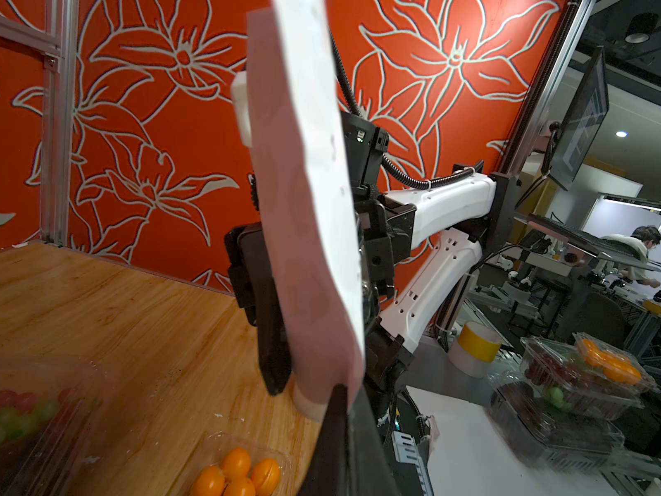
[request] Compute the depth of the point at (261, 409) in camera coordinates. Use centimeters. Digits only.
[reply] 43.5
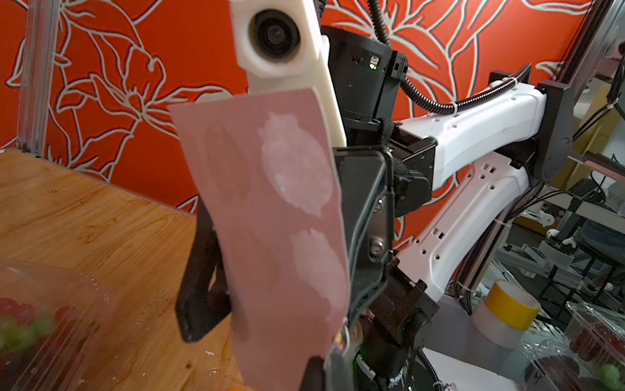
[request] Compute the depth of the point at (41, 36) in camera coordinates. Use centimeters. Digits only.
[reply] 66.4
